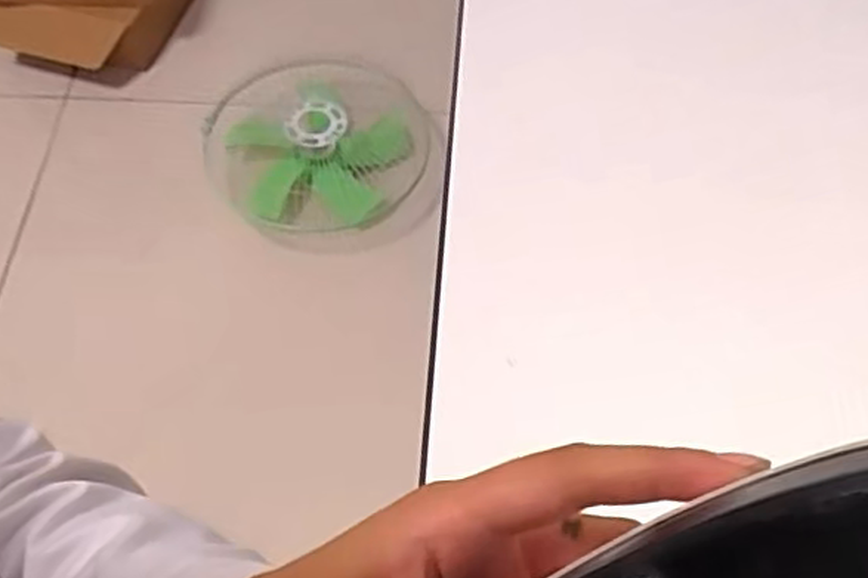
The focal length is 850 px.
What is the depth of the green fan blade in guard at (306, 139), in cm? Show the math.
Edges: (204, 151), (439, 151)
Real size: about 36.1 cm
Apparent size = 439 - 204 = 235 px
Distance from the camera = focal length * real size / apparent size = 850 * 36.1 / 235 = 130.6 cm
